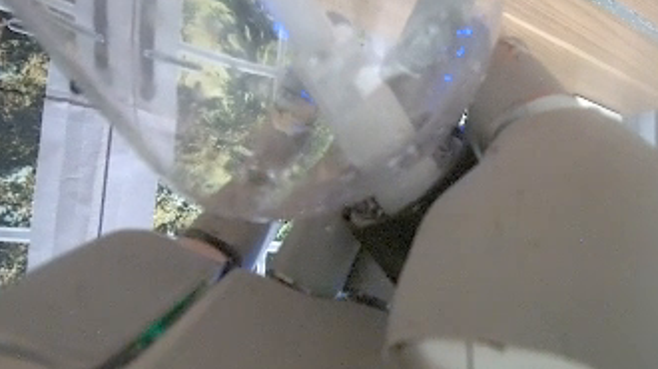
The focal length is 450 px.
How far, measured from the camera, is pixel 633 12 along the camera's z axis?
1.474 ft

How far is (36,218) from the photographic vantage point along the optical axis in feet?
1.631

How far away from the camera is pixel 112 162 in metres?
0.518

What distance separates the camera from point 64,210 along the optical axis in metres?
0.505

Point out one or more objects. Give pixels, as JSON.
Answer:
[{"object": "clear dispenser bottle", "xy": [274, 82]}]

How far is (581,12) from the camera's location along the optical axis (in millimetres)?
473
